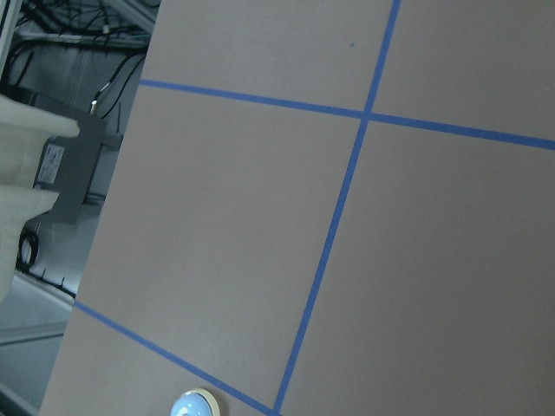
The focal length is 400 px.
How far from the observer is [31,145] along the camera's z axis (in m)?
1.12

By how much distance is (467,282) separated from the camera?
1.441 feet

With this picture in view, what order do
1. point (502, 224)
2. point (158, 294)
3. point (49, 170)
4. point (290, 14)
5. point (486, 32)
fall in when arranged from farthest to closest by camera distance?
point (49, 170)
point (158, 294)
point (290, 14)
point (486, 32)
point (502, 224)

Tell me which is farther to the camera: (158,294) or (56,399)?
(56,399)

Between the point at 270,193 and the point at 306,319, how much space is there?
0.571 feet

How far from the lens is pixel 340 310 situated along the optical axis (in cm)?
49.4

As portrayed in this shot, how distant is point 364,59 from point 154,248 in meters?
0.41

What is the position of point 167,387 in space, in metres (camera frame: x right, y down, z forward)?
(-0.160, 0.260, 0.586)

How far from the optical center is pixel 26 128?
3.604 ft

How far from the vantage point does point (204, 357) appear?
22.33 inches

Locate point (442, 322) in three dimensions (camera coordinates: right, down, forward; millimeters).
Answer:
(182, 125, 445)

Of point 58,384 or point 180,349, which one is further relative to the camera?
point 58,384

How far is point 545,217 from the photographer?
1.365 feet

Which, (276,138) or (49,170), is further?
(49,170)

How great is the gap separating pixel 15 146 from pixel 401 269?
1078mm

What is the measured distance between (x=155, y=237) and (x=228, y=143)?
7.42 inches

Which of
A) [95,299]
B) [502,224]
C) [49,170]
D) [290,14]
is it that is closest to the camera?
[502,224]

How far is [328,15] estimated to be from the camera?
0.55 m

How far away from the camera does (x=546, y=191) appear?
41.9 cm

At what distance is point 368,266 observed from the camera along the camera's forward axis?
0.49 metres

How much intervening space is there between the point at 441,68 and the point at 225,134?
30.4 centimetres

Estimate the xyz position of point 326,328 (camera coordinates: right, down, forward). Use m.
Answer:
(0.061, 0.148, 0.499)

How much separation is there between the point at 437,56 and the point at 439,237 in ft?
0.71
